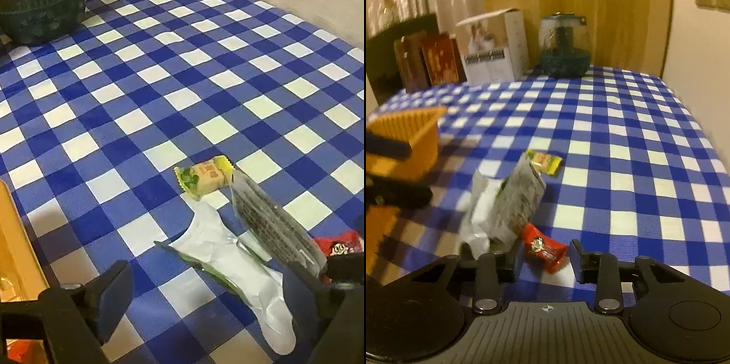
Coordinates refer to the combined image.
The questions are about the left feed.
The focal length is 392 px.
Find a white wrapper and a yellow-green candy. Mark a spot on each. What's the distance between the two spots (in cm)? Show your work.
White wrapper: at (245, 277), depth ≈ 22.9 cm
Yellow-green candy: at (203, 177), depth ≈ 29.7 cm
Difference in the image plane ≈ 6.5 cm
Depth difference = 29.7 − 22.9 = 6.8 cm
Distance = √(difference in the image plane² + depth difference²) = √(6.5² + 6.8²) = 9.4 cm
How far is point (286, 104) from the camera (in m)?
0.374
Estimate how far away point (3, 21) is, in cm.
42.4
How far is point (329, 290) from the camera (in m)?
0.102
